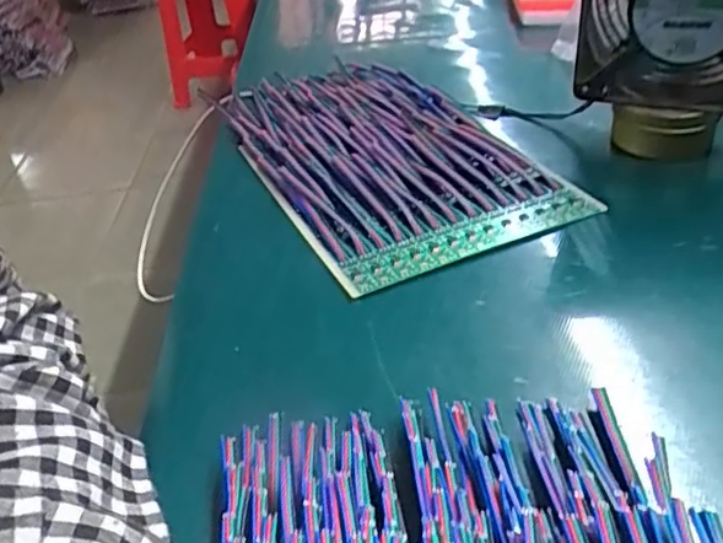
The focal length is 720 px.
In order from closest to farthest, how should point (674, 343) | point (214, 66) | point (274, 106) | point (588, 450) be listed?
point (588, 450), point (674, 343), point (274, 106), point (214, 66)

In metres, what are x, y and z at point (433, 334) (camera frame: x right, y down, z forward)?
(0.035, 0.031, 0.353)

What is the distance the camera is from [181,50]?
2379mm

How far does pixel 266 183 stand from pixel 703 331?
0.898ft

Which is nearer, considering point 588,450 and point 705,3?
point 588,450

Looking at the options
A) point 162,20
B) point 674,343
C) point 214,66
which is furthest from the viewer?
point 162,20

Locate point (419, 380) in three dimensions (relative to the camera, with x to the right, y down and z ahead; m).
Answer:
(0.026, 0.048, 0.321)

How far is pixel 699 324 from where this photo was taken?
13.43 inches

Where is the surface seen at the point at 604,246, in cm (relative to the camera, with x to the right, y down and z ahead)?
(13.4, -1.4, 40.1)

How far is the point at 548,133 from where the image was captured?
506mm

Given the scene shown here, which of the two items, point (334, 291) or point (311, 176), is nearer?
point (334, 291)

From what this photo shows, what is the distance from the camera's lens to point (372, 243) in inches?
15.98

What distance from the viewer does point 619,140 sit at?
0.464 m

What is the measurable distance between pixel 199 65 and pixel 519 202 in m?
2.024

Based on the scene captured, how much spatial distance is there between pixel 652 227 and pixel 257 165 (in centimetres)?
25.3

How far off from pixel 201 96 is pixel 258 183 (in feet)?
5.900

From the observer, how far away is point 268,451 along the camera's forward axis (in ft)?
0.951

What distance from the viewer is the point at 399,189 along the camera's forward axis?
1.461 feet

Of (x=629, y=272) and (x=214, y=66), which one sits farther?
(x=214, y=66)

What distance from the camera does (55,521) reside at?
0.201 meters

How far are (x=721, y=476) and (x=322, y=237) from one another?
23.4 cm

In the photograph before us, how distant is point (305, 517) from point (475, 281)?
166 millimetres

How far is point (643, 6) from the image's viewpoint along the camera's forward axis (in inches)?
16.22
